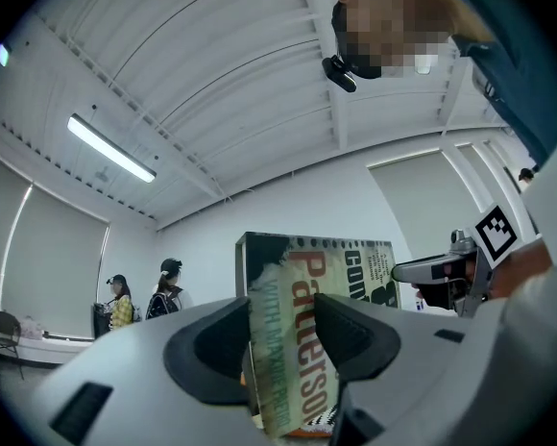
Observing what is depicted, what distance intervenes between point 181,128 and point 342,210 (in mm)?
2024

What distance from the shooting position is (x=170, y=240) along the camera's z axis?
8.387ft

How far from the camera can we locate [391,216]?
131.3 centimetres

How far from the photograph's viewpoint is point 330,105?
1248 mm

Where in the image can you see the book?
(287, 350)

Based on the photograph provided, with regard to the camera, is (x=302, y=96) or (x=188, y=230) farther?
(x=188, y=230)

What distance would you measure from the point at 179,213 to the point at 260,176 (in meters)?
1.796

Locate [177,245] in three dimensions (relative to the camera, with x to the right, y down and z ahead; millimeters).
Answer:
(-1932, 434, 2424)

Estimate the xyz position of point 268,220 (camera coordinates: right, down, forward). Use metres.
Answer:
(-0.132, -0.031, 1.878)

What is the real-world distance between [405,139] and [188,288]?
3975 mm

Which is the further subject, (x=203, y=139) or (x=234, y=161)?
(x=234, y=161)

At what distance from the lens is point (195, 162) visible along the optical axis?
170.6 cm

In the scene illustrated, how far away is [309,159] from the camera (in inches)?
68.30

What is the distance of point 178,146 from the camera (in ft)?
4.667

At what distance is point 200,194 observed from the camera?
2302mm

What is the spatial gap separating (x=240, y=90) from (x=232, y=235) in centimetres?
174.2

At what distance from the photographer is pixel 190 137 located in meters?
1.372

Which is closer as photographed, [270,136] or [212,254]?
[270,136]
